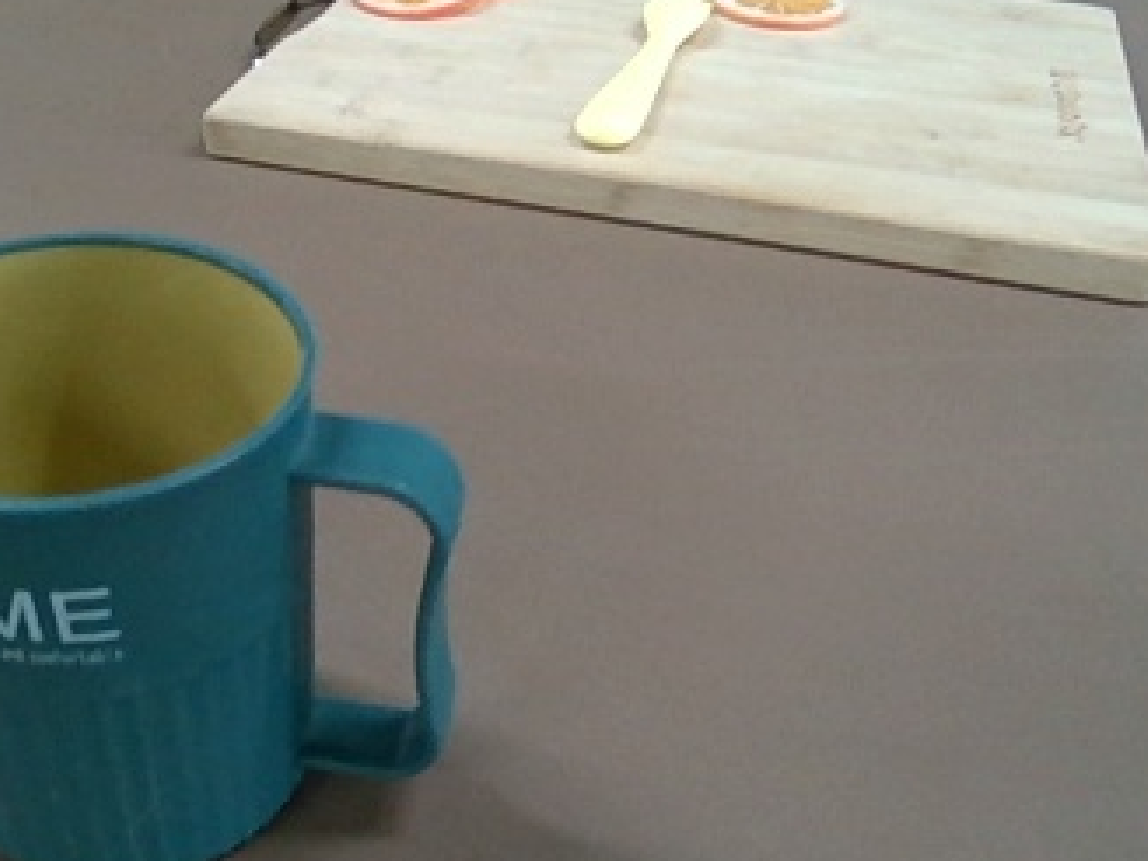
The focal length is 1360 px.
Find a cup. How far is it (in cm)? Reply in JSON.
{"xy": [78, 442], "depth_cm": 27.6}
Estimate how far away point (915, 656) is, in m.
0.311
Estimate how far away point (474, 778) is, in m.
0.283
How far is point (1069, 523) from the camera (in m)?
0.349
